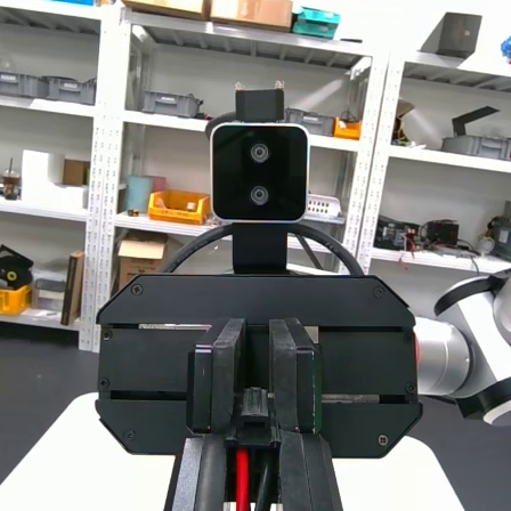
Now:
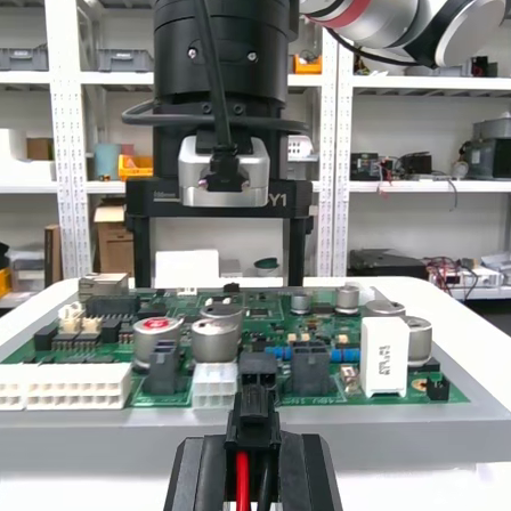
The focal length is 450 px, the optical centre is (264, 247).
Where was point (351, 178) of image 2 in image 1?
[375, 245]
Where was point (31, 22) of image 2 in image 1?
[84, 47]
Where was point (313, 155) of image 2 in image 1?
[340, 218]
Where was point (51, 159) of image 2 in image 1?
[85, 185]
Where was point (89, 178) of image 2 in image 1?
[119, 210]
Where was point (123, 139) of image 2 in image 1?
[157, 171]
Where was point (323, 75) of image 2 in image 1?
[360, 142]
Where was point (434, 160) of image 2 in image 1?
[461, 229]
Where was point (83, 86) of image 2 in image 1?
[125, 123]
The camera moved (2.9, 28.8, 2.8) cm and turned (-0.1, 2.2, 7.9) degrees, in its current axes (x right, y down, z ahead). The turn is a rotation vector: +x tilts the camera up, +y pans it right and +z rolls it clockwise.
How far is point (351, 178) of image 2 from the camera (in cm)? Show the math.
Same point in image 1: (375, 245)
Lens distortion: small
Without the rotation = (375, 245) rotated by (0.1, -2.2, -7.9) degrees = (356, 230)
Disparity in y = 230 − 178 = 52 px
Pixels from centre = 230 − 247 = -17 px
Depth = (focal length × move down − pixels from centre × move ahead) ÷ disparity = (450 × 28.8 − (-17) × 2.8) ÷ 52 = (12960 − (-47.6)) ÷ 52 = 13007.6 ÷ 52 = 250.1 cm
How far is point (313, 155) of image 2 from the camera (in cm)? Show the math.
Same point in image 1: (340, 218)
Lens distortion: small
Without the rotation = (340, 218) rotated by (0.1, -2.2, -7.9) degrees = (318, 208)
Disparity in y = 208 − 155 = 53 px
Pixels from centre = 208 − 247 = -39 px
Depth = (focal length × move down − pixels from centre × move ahead) ÷ disparity = (450 × 28.8 − (-39) × 2.8) ÷ 53 = (12960 − (-109.2)) ÷ 53 = 13069.2 ÷ 53 = 246.6 cm
